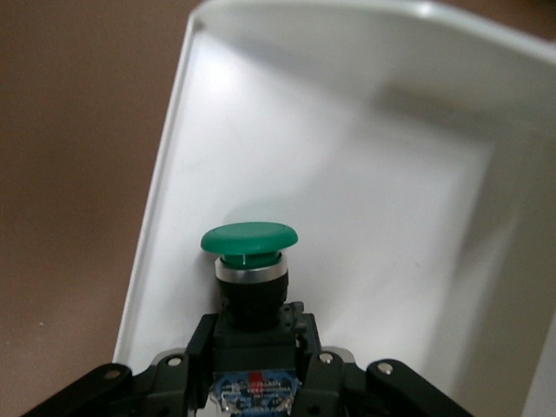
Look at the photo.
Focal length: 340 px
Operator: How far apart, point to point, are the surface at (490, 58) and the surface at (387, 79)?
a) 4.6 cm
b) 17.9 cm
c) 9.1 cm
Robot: a) 4.6 cm
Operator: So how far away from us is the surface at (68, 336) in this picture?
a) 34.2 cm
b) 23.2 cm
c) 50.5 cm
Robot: b) 23.2 cm
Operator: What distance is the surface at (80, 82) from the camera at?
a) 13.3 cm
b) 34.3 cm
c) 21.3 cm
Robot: c) 21.3 cm
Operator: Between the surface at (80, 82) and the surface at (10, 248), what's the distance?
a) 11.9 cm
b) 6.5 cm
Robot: a) 11.9 cm
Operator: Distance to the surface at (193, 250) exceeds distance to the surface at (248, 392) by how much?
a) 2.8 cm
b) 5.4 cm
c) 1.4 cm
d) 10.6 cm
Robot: a) 2.8 cm
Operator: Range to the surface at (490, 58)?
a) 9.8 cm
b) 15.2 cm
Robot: b) 15.2 cm
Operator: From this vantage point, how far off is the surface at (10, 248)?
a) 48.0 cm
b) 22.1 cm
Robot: b) 22.1 cm
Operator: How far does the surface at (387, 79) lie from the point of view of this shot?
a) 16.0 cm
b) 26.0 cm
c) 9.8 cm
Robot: a) 16.0 cm
